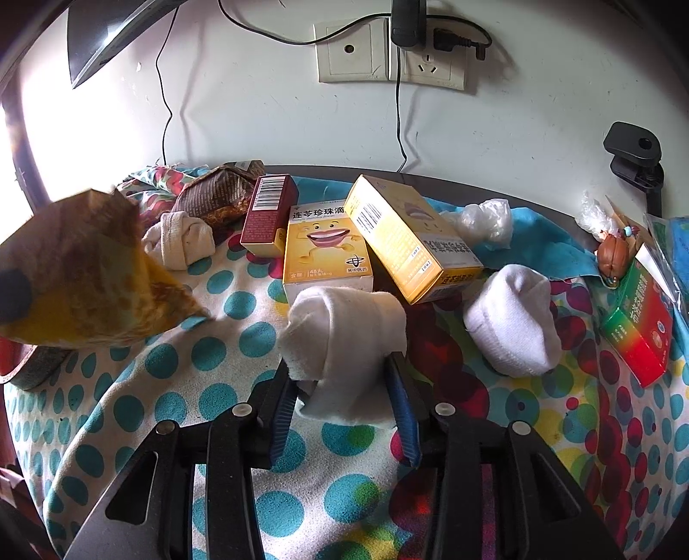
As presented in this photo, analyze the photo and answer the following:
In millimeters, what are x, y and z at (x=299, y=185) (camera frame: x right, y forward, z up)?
(-49, 272, 117)

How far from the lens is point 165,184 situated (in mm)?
313

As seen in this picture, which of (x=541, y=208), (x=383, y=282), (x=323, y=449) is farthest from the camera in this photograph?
(x=541, y=208)

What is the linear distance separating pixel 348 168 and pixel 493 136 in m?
0.189

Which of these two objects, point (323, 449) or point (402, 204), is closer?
point (323, 449)

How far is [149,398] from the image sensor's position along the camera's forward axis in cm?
12.1

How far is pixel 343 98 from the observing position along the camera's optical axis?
0.255m

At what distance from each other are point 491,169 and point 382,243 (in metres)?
0.225

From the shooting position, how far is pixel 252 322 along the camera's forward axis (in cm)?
15.9

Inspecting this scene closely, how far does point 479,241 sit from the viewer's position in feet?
0.538

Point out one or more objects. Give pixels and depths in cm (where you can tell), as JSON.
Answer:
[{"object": "double wall socket", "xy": [390, 54]}, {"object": "yellow medicine box", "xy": [325, 254], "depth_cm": 15.3}, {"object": "maroon box", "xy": [267, 216], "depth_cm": 18.0}, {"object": "rolled white sock", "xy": [345, 332], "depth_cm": 9.6}, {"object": "brown foil bag", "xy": [215, 194], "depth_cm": 21.3}]

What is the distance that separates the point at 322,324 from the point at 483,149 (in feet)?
0.950

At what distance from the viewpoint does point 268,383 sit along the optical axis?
0.294 feet

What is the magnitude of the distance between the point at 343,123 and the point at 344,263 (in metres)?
0.233

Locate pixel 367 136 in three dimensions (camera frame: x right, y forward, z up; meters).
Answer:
(0.030, 0.285, 0.191)

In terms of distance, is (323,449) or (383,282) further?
(383,282)

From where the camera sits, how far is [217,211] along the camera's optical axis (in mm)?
214

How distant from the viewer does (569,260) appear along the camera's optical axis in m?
0.162
